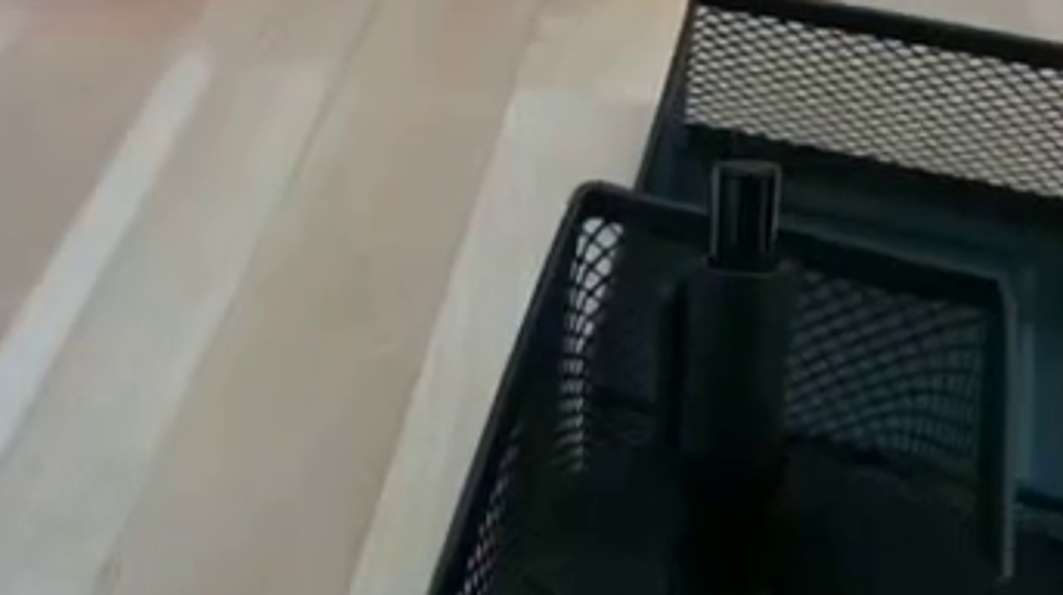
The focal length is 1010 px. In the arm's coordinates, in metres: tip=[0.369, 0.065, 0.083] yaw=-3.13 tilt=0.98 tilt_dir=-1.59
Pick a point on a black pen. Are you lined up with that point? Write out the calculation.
Black pen: at (729, 333)
Going straight down, the gripper lands at: (700, 502)
Gap right in the image ≈ 0.001 m
Gap up in the image ≈ 0.007 m
Image right, in the arm's axes = (cos(yaw), sin(yaw)) = (cos(-3.13), sin(-3.13)) = (-1.000, -0.012)
Image up, in the arm's axes = (-sin(yaw), cos(yaw)) = (0.012, -1.000)
Move = gap right × image right + gap up × image up = 0.001 × (-1.000, -0.012) + 0.007 × (0.012, -1.000) = (-0.001, -0.007) m
New position = tip + move = (0.369, 0.065) + (-0.001, -0.007) = (0.368, 0.058) m
Length of the move = √((-0.001)² + (-0.007)²) = 0.007 m
Lined up (within 0.02 m)? 0.007 < 0.02, so yes
